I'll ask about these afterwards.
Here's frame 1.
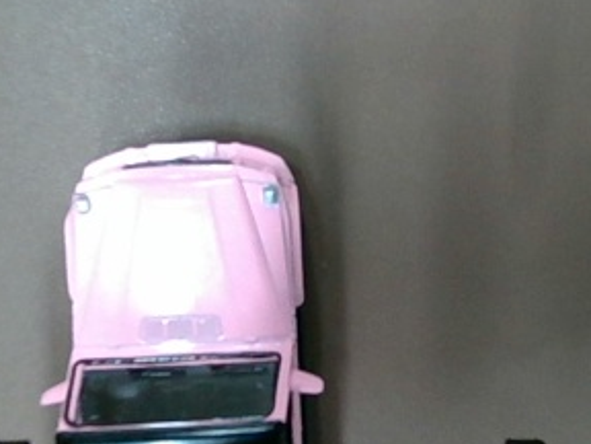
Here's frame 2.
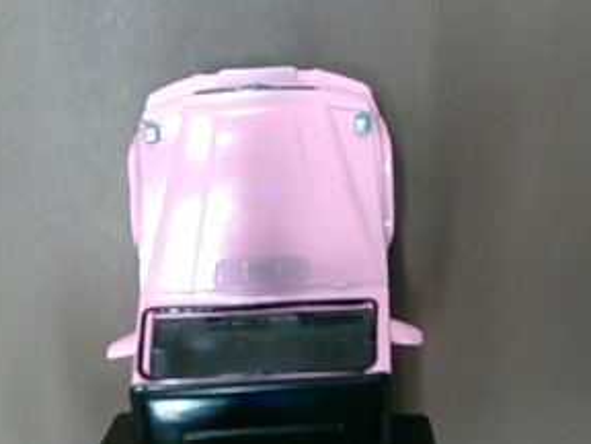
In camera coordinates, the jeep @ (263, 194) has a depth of 0.145m.
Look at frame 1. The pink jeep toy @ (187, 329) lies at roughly 0.162m from the camera.
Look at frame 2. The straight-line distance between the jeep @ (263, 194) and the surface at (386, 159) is 0.028m.
